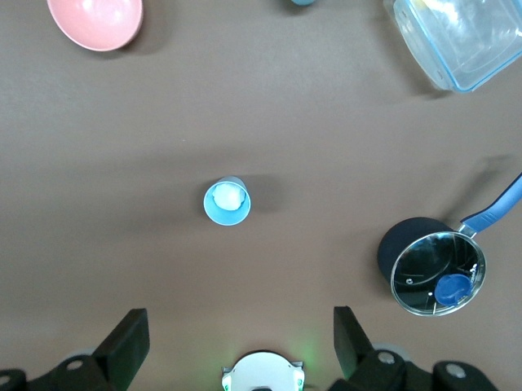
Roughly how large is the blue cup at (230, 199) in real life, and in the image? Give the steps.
True size: about 8.6 cm
Endpoints: (211, 219), (245, 185)
Apparent size = sqrt((245 - 211)^2 + (219 - 185)^2) = 48 px
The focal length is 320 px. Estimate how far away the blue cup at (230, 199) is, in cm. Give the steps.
Distance = focal length * true size / apparent size = 320 * 8.6 / 48 = 57.3 cm
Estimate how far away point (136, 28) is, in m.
0.472
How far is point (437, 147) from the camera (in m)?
0.574
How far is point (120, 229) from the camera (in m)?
0.615
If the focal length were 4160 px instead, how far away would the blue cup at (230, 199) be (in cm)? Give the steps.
Distance = focal length * true size / apparent size = 4160 * 8.6 / 48 = 745.3 cm
